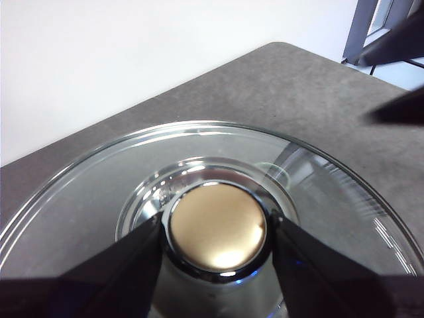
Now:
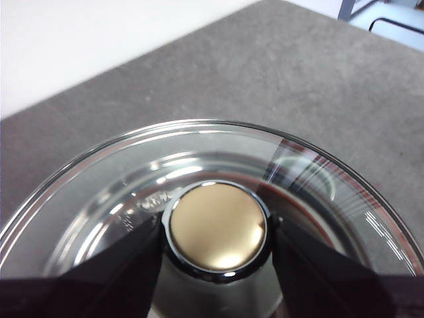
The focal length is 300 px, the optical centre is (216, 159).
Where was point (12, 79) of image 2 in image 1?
[81, 107]
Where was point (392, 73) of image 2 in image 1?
[369, 104]
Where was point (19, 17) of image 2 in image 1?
[90, 65]
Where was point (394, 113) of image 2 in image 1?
[364, 136]
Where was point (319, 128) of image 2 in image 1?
hidden
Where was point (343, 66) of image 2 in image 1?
[329, 99]
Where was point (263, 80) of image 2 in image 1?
[263, 109]
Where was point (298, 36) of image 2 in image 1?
[296, 74]
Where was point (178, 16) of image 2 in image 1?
[201, 59]
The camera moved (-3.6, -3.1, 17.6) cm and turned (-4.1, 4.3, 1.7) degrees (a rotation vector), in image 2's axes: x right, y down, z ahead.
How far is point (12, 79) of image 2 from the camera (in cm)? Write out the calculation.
In image 1: (81, 107)
Lens distortion: small
Without the rotation = (81, 107) rotated by (4.1, -4.3, -1.7) degrees = (49, 87)
Parallax in x = 49 − 12 = 37 px
Pixels from centre = 49 − 216 = -167 px
Depth = (focal length × move right − pixels from centre × move ahead) ÷ parallax = (300 × (-3.6) − (-167) × 17.6) ÷ 37 = (-1080 − (-2939.2)) ÷ 37 = 1859.2 ÷ 37 = 50.2 cm
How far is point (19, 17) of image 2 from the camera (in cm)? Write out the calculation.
In image 1: (90, 65)
Lens distortion: small
Without the rotation = (90, 65) rotated by (4.1, -4.3, -1.7) degrees = (56, 41)
Parallax in x = 56 − 19 = 37 px
Pixels from centre = 56 − 216 = -160 px
Depth = (focal length × move right − pixels from centre × move ahead) ÷ parallax = (300 × (-3.6) − (-160) × 17.6) ÷ 37 = (-1080 − (-2816)) ÷ 37 = 1736 ÷ 37 = 46.9 cm
